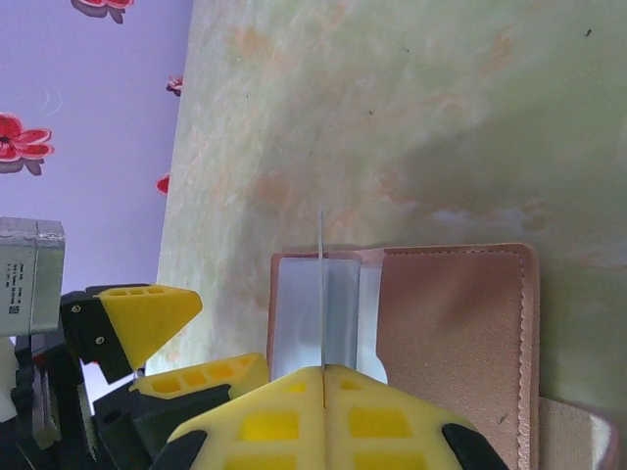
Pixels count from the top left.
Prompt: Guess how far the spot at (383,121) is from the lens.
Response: roughly 172 millimeters

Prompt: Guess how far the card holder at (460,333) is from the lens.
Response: roughly 121 millimeters

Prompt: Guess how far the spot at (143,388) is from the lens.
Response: roughly 150 millimeters

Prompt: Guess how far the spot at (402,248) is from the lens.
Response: roughly 151 millimeters

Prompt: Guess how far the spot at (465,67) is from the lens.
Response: roughly 136 millimeters

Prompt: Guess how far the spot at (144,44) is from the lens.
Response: roughly 638 millimeters

